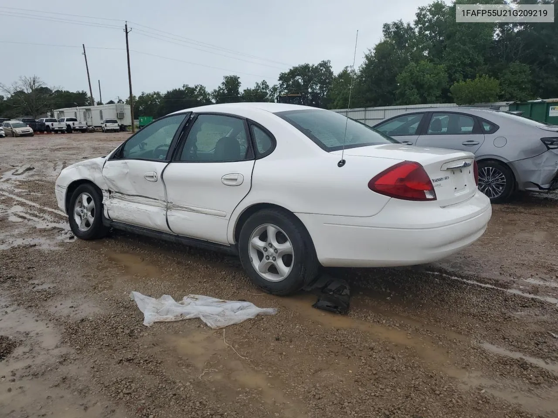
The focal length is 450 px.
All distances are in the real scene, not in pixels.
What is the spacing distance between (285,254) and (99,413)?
1.73 m

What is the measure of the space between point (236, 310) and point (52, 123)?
166 ft

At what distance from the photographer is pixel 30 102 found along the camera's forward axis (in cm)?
7369

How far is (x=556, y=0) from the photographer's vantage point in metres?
34.6

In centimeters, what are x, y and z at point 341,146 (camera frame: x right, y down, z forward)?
(50, -51, 364)

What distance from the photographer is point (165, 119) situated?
4.65 metres

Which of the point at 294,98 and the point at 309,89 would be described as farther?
the point at 309,89

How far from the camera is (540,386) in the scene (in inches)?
97.8

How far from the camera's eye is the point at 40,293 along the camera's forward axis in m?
3.91

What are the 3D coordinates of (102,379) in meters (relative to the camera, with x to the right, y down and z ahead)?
(-1.03, 0.99, 2.62)

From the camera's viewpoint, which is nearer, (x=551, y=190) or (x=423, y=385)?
(x=423, y=385)

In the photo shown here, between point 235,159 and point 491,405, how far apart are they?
2.58 meters

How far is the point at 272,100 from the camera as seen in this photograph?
71500mm

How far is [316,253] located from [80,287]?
7.18 feet

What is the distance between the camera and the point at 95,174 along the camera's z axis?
5098 millimetres

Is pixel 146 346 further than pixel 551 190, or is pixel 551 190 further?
pixel 551 190

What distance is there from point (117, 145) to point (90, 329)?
2312 cm

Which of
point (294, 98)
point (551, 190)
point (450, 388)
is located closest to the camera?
point (450, 388)

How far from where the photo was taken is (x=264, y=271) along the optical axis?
3.72m

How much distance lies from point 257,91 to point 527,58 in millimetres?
46524

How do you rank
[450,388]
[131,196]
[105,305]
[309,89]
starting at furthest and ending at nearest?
1. [309,89]
2. [131,196]
3. [105,305]
4. [450,388]

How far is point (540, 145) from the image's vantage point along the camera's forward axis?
6.67 metres

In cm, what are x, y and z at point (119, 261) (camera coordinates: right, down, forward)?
(-168, 55, 473)
